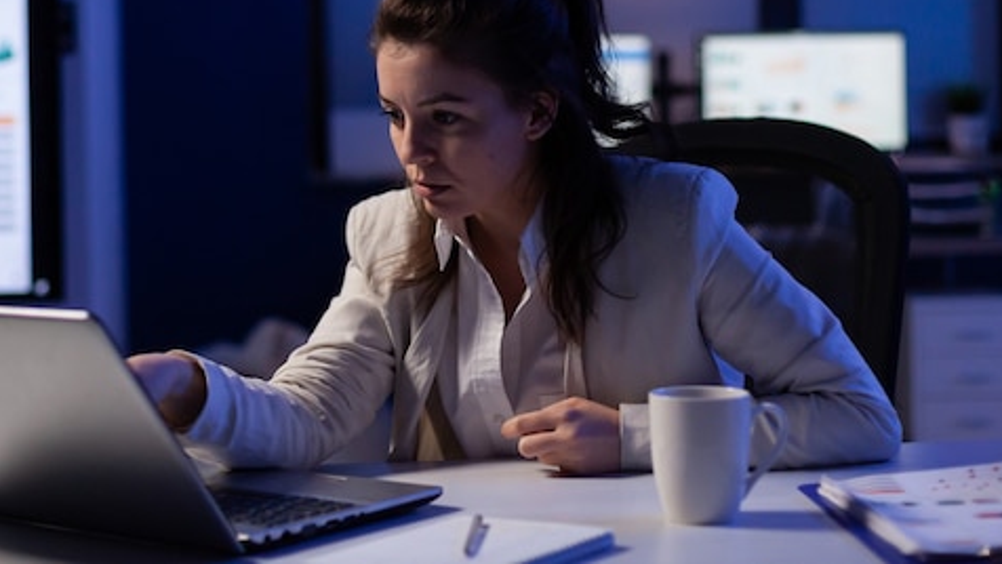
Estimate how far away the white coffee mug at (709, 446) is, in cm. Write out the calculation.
Opposite edges: (715, 385), (715, 524)
Physical span ≈ 10.3 cm
Span in the image = 524 − 385 = 139 px
Focal length ≈ 1790 px
Distance = focal length × physical span ÷ span in the image = 1790 × 10.3 ÷ 139 = 132.6 cm
